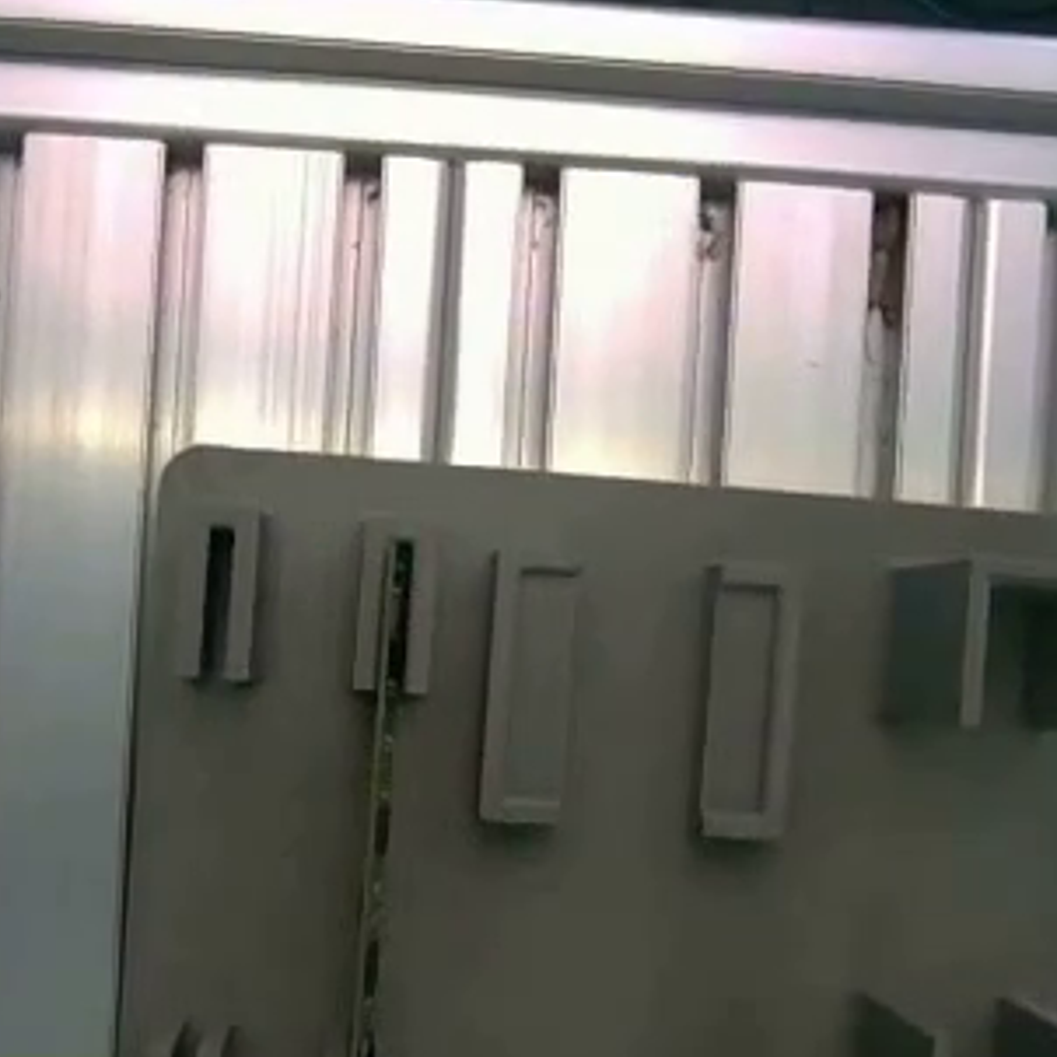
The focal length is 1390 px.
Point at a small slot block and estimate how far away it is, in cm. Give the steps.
Pixel: (537, 589)
Opposite edges: (519, 825), (540, 557)
Size in pixels = sqrt((540 - 519)^2 + (825 - 557)^2) = 269 px
Real size: about 5.6 cm
Distance from the camera = focal length * real size / size in pixels = 1390 * 5.6 / 269 = 28.9 cm
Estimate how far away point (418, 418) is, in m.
0.308
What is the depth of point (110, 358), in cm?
30.6
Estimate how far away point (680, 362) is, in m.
0.309
